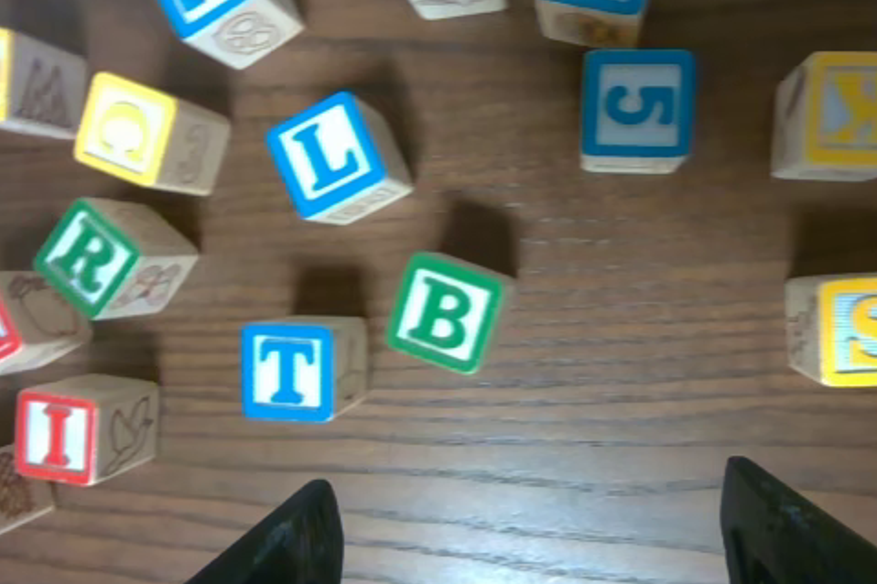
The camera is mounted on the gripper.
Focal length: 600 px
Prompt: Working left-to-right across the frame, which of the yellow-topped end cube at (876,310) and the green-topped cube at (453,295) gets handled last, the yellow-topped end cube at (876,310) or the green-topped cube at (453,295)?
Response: the yellow-topped end cube

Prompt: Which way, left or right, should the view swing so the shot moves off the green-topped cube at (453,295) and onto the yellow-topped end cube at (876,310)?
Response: right

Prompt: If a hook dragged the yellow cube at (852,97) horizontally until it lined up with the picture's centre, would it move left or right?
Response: left

